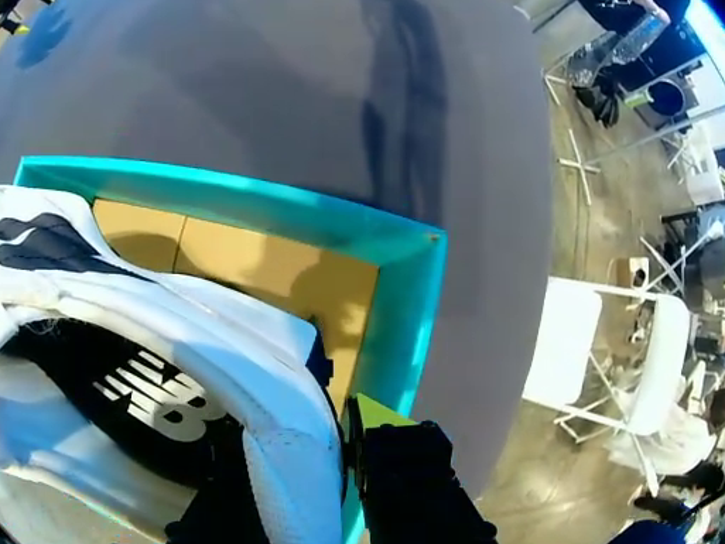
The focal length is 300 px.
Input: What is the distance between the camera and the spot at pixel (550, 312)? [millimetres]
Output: 769 millimetres
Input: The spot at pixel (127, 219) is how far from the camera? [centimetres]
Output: 25.7 centimetres
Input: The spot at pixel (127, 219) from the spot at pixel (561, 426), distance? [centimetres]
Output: 198.9 centimetres
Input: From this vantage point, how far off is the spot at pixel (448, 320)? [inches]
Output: 12.8 inches
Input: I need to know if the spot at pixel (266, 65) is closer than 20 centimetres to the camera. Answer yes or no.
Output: no
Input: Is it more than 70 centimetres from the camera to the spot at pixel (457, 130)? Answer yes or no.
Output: no
